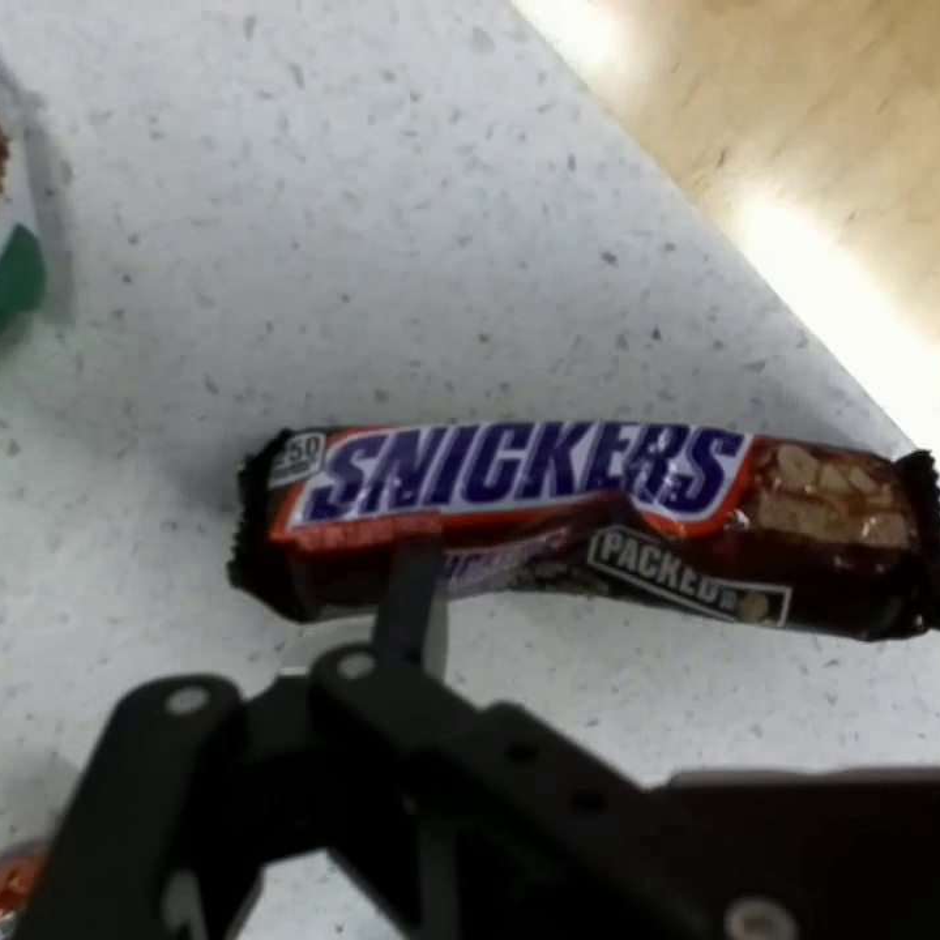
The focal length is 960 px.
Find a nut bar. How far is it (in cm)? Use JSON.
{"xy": [738, 526], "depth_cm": 16.2}
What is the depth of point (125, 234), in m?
0.165
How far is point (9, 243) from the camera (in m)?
0.156
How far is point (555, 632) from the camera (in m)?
0.194
